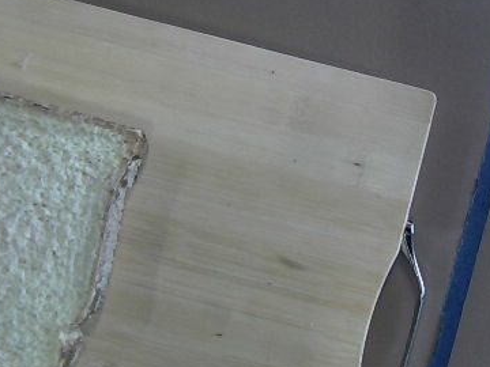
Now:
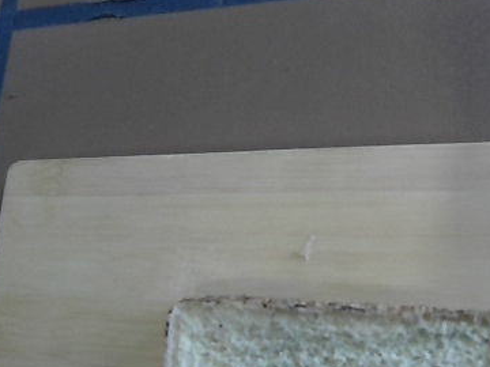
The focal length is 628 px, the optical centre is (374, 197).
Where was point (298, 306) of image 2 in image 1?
[6, 97]
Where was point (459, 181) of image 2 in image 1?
[134, 43]
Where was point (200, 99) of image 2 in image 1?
out of view
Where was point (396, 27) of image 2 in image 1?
out of view
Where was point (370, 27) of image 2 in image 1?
out of view
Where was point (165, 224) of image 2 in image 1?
out of view
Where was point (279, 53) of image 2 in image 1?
out of view
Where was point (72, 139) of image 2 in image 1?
out of view
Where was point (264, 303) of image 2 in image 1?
out of view
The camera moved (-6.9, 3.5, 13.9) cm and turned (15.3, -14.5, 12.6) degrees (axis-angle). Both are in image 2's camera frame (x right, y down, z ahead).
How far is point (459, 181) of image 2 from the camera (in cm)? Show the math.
In image 1: (134, 43)
Lens distortion: small
Corrected for the turn = (134, 43) rotated by (-15.3, 14.5, -12.6) degrees = (298, 252)
Parallax in x = 298 − 459 = -161 px
Pixels from centre = 298 − 374 = -76 px
Depth = (focal length × move right − pixels from centre × move ahead) ÷ parallax = (628 × (-6.9) − (-76) × 13.9) ÷ (-161) = (-4333.2 − (-1056.4)) ÷ (-161) = -3276.8 ÷ (-161) = 20.4 cm
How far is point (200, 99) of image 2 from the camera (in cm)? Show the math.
In image 1: out of view, so can't triangulate
Depth ≈ 25.2 cm
